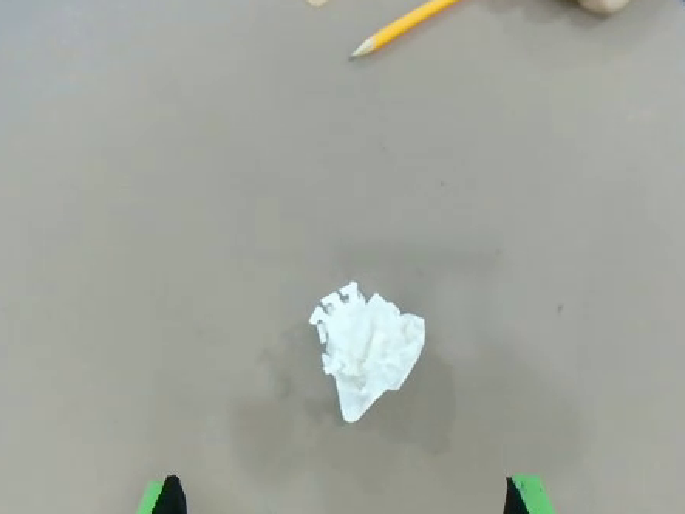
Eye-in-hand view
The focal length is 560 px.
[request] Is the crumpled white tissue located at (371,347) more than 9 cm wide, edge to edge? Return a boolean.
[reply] False
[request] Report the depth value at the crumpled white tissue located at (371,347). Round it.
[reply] Approx. 25 cm.
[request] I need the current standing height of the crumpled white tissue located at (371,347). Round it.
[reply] Approx. 4 cm.
